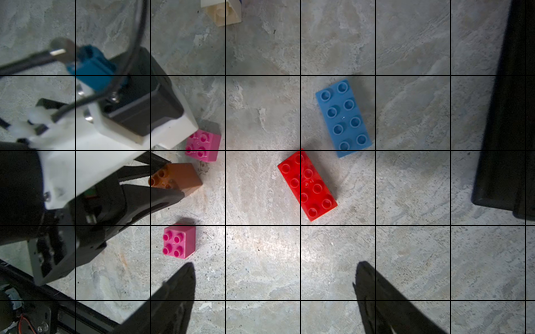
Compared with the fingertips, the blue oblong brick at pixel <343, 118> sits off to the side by 63 mm to the right.
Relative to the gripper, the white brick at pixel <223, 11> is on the left.
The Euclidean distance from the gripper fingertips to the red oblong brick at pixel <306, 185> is 100 mm.
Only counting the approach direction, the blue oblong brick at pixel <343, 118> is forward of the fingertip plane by 110 mm.
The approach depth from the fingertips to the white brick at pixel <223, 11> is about 179 mm.
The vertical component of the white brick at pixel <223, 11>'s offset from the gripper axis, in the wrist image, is 134 mm up.
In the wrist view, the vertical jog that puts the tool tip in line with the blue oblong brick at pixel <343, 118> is 46 mm up.
